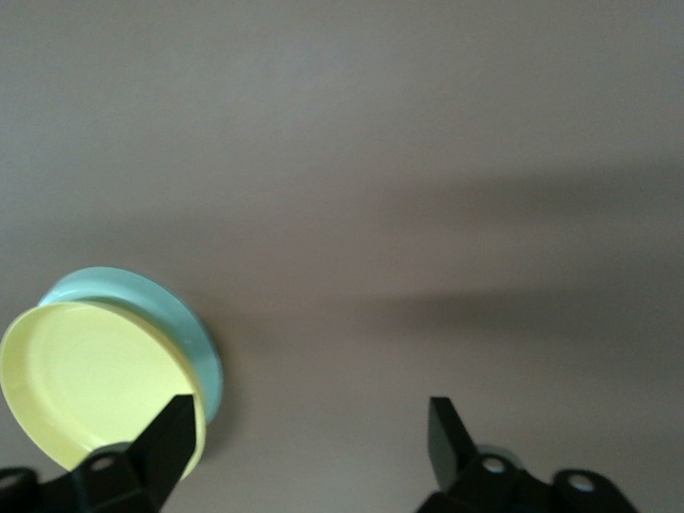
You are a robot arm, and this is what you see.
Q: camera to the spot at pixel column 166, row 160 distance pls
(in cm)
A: From the lens, the spot at pixel column 166, row 160 is about 30.6 centimeters away.
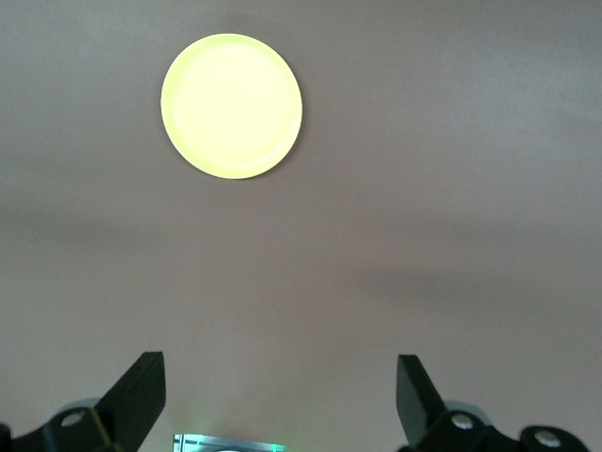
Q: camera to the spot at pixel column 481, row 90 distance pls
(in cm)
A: From the lens, the spot at pixel column 481, row 90 is about 52.8 centimeters away.
